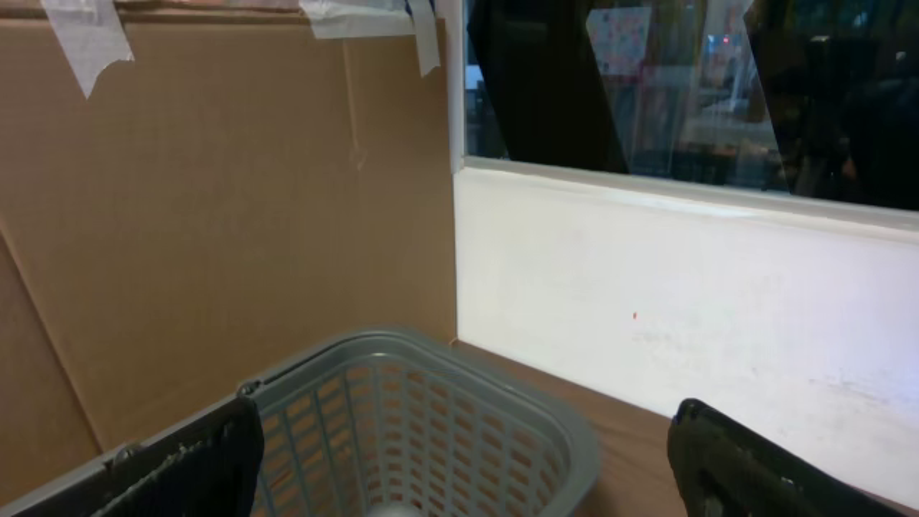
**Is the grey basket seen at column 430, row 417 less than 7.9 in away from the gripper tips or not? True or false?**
false

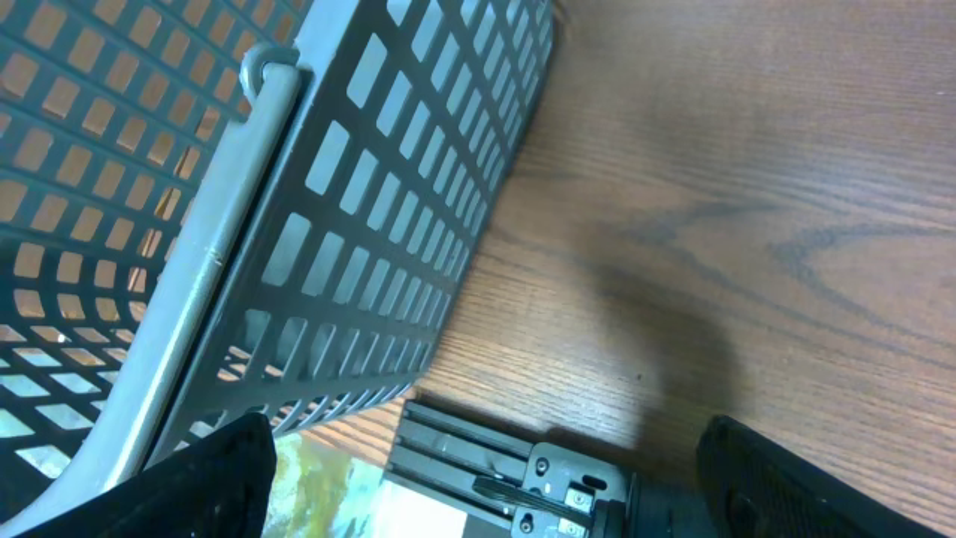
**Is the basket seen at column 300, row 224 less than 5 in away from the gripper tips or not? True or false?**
true

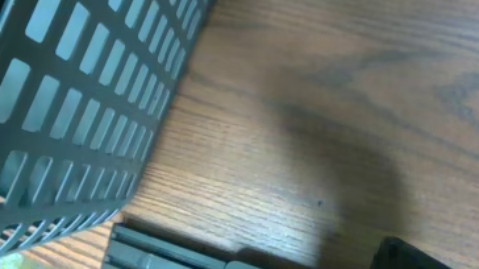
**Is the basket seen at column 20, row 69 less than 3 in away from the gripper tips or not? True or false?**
false

